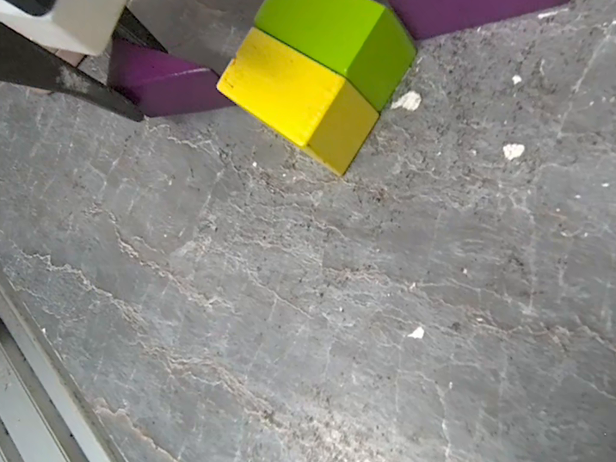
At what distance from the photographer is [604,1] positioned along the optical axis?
0.202 meters

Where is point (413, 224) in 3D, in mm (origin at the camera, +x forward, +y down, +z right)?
(222, -2, 42)

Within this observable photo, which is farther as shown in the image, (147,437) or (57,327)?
(57,327)

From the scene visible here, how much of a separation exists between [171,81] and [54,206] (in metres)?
0.116

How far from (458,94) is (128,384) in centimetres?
19.2

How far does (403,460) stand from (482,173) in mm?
102

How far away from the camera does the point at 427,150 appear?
0.228 meters

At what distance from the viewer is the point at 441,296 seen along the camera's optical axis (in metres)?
0.206

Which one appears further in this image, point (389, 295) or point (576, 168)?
point (389, 295)

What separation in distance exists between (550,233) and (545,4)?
0.085 meters

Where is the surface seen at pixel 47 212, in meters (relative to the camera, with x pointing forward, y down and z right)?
(0.360, -0.008, -0.141)

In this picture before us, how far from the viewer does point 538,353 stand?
0.180 metres

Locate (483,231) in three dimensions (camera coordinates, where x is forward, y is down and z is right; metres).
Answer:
(0.204, 0.000, 0.065)

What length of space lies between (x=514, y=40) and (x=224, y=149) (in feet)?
0.471

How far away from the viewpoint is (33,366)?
326 mm

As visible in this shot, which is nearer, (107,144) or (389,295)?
(389,295)

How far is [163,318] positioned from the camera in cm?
28.4

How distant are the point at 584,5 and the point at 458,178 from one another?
0.076m

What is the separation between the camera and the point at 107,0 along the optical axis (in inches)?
7.43

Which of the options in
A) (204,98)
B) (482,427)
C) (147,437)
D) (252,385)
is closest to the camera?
(482,427)

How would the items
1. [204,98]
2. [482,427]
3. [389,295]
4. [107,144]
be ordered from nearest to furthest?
[482,427] → [389,295] → [204,98] → [107,144]

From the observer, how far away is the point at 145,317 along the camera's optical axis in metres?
0.291

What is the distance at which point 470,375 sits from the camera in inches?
7.53
